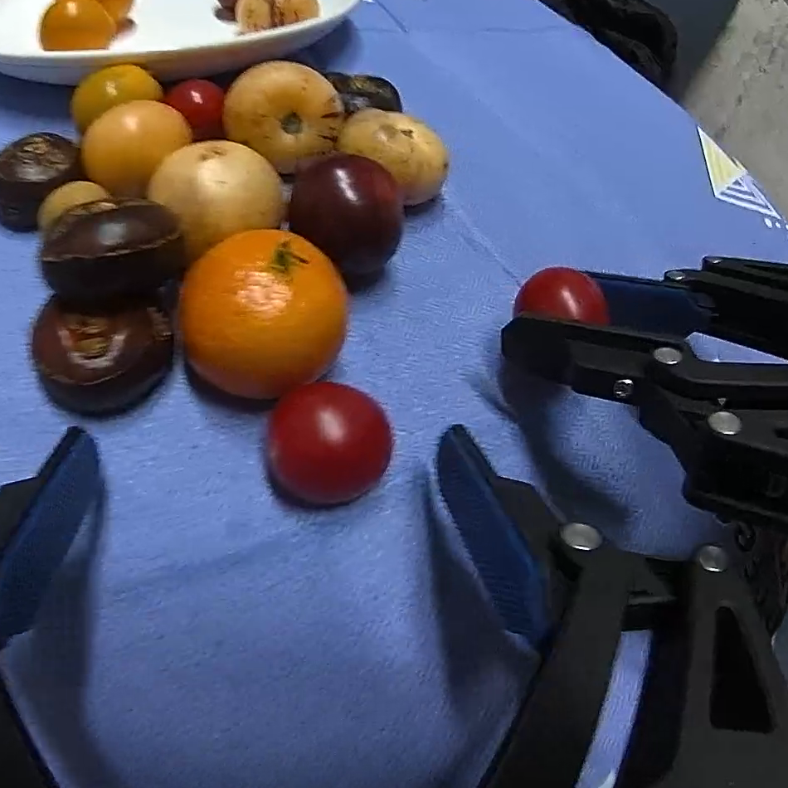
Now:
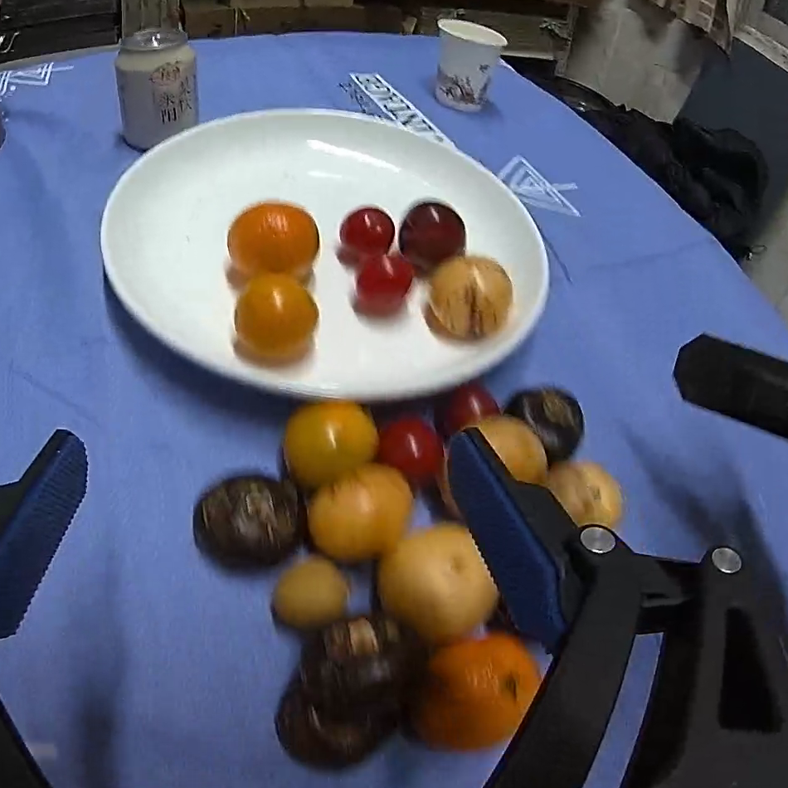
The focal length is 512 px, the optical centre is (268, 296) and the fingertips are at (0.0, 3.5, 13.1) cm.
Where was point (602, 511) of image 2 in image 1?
[413, 144]
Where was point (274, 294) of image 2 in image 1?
[69, 3]
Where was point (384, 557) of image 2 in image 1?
[153, 172]
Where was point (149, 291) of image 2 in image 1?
out of view
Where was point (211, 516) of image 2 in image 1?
out of view
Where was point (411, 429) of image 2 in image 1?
[195, 86]
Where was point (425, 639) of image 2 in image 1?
[194, 237]
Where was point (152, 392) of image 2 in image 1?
out of view
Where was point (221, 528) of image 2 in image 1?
[3, 172]
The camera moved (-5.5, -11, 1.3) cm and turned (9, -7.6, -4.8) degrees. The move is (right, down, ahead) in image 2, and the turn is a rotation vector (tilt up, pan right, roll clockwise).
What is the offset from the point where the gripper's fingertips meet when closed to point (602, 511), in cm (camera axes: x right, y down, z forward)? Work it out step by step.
Match in image 1: (413, 144)
Lens distortion: too large to triangulate
Depth by eye ≈ 16.4 cm
Right of the camera ≈ 13.7 cm
Down from the camera ≈ 8.8 cm
Offset = (right, down, depth) − fingertips = (13.7, 8.8, 16.4) − (0.0, 3.5, 13.1) = (13.7, 5.3, 3.3) cm
Between the fingers? no
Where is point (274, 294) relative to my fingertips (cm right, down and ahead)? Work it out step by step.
Match in image 1: (69, 3)
Lens distortion: too large to triangulate
Depth by eye ≈ 22.3 cm
Right of the camera = (x − centre x) × depth / focal length = (274 − 268) × 22.3 / 512 = 0.3 cm
Down from the camera = (y − centre y) × depth / focal length = (294 − 296) × 22.3 / 512 = -0.1 cm
Offset = (right, down, depth) − fingertips = (0.3, -0.1, 22.3) − (0.0, 3.5, 13.1) = (0.3, -3.6, 9.2) cm
Between the fingers? no
